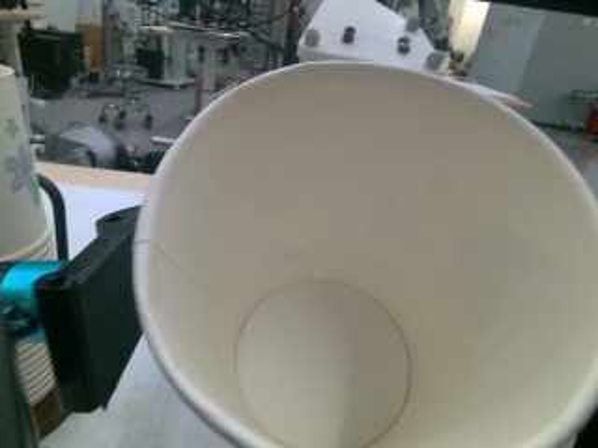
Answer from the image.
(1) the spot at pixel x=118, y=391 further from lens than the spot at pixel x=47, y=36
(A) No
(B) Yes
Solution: (A) No
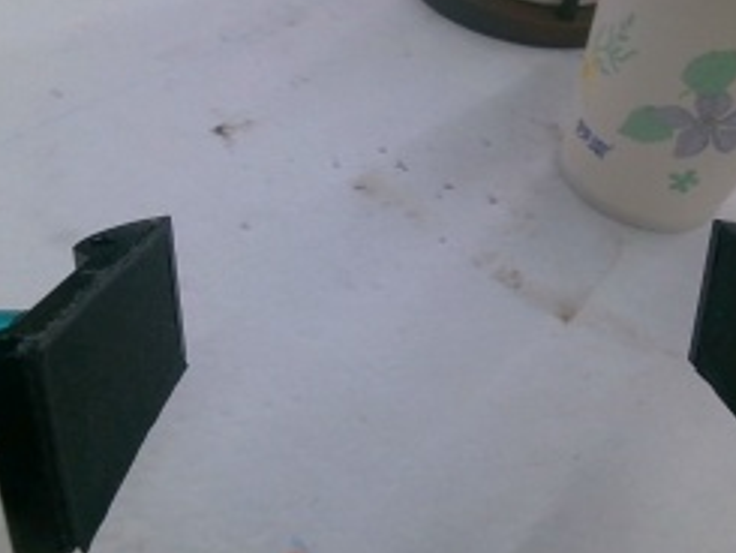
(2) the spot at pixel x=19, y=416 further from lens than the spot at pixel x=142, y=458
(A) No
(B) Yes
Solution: (A) No
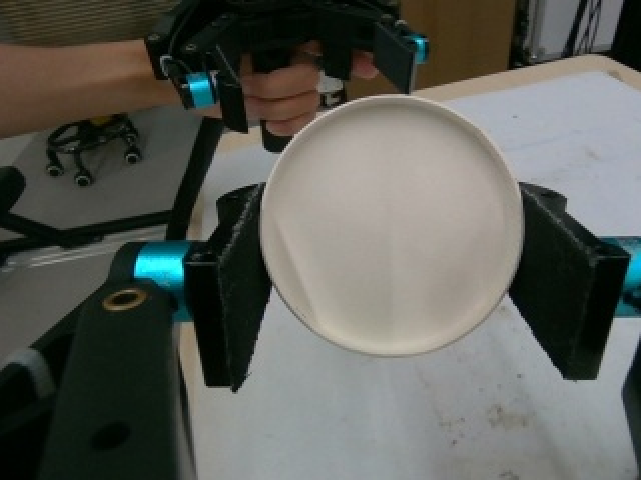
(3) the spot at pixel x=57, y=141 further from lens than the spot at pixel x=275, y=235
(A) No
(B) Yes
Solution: (B) Yes
